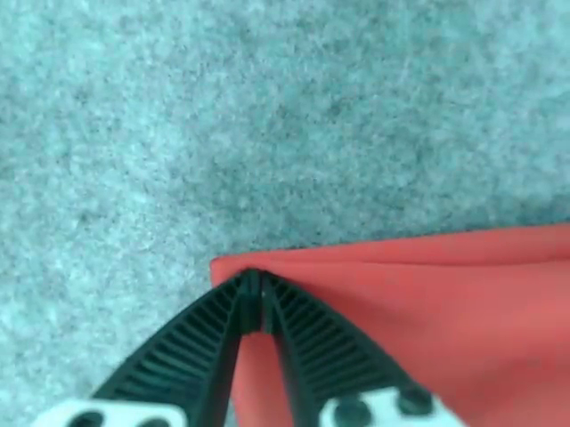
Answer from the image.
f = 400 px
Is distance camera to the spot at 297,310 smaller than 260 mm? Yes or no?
Yes.
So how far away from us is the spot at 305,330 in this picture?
The depth is 98 mm.
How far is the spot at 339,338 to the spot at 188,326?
approx 37 mm
